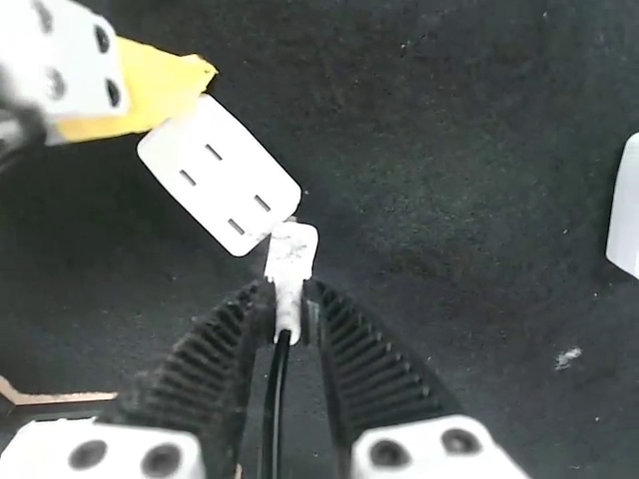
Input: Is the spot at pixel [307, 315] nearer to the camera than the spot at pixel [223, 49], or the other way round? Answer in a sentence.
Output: The spot at pixel [307, 315] sits closer.
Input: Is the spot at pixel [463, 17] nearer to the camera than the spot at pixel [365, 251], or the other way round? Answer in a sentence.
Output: The spot at pixel [463, 17] sits closer.
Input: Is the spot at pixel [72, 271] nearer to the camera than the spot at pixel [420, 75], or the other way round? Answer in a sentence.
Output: The spot at pixel [420, 75] sits closer.
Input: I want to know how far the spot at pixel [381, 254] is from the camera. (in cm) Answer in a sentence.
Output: The camera is 17.3 centimetres from the spot at pixel [381, 254].
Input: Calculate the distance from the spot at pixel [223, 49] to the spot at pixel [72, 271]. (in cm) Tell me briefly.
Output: 10.2 centimetres or so.
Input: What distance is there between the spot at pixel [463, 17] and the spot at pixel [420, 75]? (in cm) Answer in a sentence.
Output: The distance is about 2.1 centimetres.
